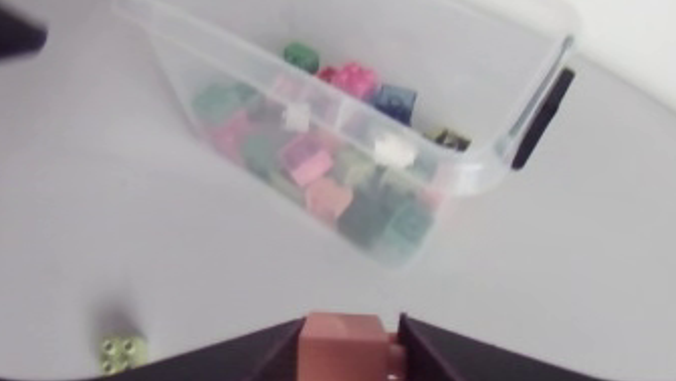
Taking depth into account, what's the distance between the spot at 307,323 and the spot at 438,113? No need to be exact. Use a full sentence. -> The 3D distance between the spot at 307,323 and the spot at 438,113 comes to 0.33 m.
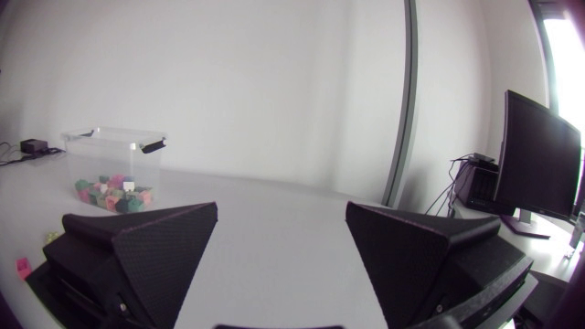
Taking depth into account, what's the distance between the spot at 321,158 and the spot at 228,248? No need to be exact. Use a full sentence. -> The 3D distance between the spot at 321,158 and the spot at 228,248 comes to 0.58 m.
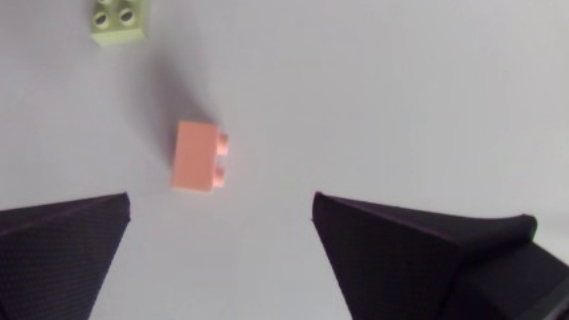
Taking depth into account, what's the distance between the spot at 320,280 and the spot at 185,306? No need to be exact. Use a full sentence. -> The 3D distance between the spot at 320,280 and the spot at 185,306 comes to 0.08 m.
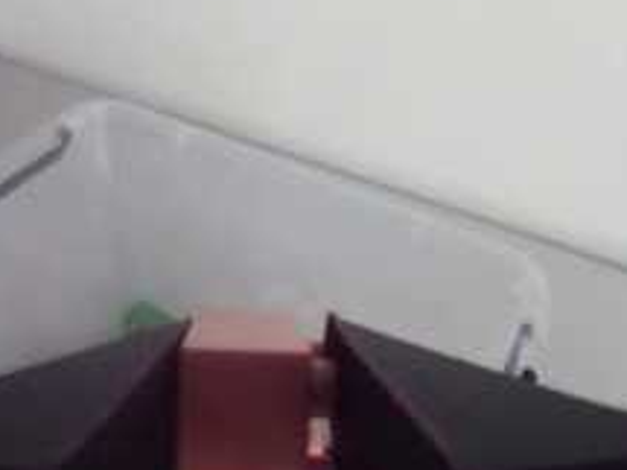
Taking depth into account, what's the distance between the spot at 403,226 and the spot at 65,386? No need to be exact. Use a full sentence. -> The 3D distance between the spot at 403,226 and the spot at 65,386 comes to 0.26 m.
